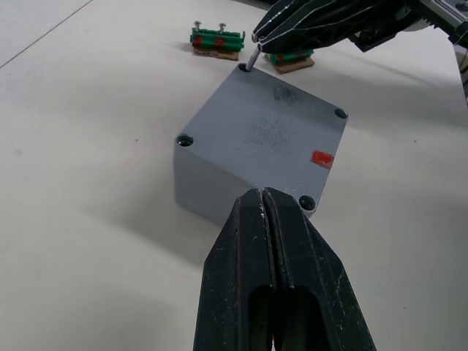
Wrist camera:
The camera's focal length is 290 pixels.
- the lid width estimate: 7.1 centimetres
- the lid camera range: 15.1 centimetres
